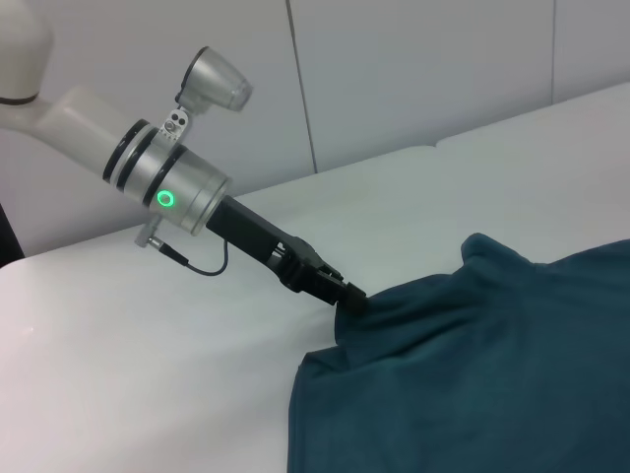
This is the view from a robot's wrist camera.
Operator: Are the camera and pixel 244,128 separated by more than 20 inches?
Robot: yes
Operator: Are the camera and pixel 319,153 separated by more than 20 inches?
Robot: yes
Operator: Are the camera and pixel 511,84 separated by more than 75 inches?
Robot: no
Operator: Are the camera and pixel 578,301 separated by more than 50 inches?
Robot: no
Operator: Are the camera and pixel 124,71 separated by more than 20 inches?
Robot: yes
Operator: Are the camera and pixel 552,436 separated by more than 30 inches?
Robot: no
